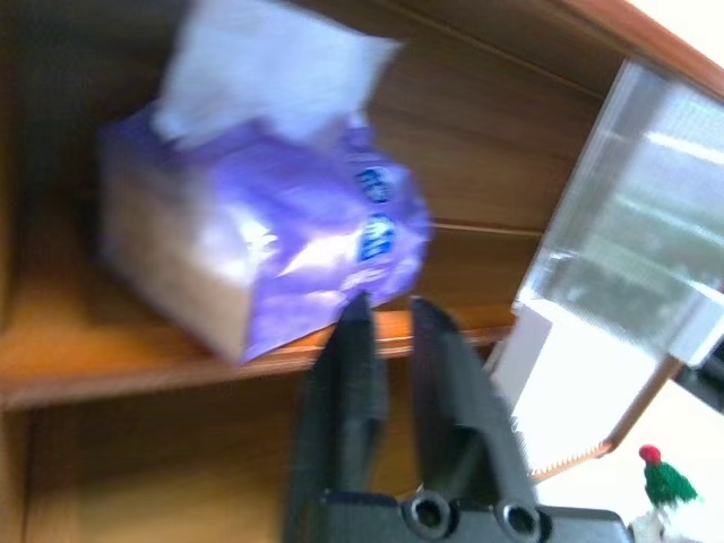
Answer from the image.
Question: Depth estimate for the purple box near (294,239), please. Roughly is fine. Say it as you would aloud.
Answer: Fifteen centimetres

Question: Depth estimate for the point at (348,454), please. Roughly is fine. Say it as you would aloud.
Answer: Six centimetres

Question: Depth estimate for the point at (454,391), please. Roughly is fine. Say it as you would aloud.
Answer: Eight centimetres

